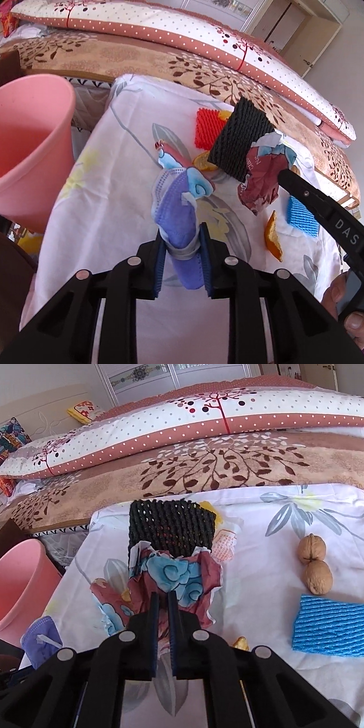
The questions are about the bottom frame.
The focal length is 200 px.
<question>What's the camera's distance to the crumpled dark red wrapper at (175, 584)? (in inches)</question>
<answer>About 5.4 inches.</answer>
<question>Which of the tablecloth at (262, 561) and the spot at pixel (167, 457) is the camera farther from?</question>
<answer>The spot at pixel (167, 457).</answer>
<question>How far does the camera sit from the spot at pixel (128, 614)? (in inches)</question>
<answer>About 7.3 inches.</answer>
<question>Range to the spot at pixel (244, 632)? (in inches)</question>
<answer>About 6.6 inches.</answer>
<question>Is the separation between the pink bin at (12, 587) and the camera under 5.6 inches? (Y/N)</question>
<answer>N.</answer>
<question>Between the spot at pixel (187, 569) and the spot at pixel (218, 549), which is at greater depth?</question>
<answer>The spot at pixel (218, 549).</answer>
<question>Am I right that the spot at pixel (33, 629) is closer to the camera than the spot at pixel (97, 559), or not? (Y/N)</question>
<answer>Y.</answer>
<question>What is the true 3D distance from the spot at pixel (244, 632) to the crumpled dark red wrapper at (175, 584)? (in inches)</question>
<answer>About 3.4 inches.</answer>
